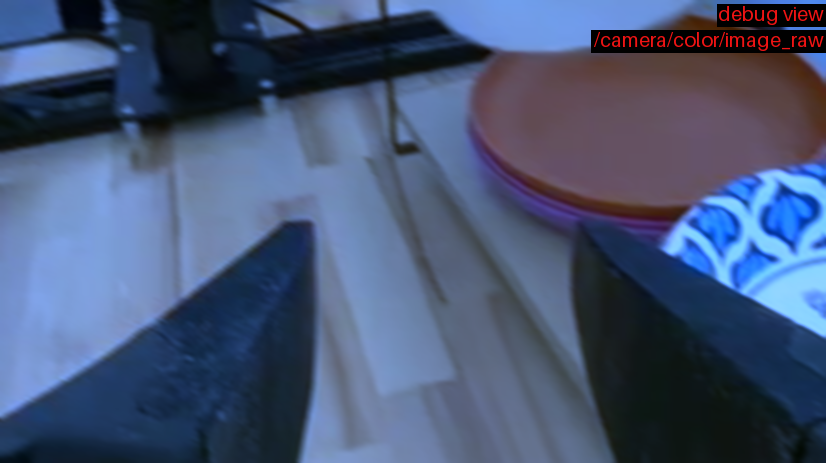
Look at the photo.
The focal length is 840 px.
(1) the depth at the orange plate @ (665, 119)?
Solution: 48.5 cm
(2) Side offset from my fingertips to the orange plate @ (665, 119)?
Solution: right: 15.6 cm
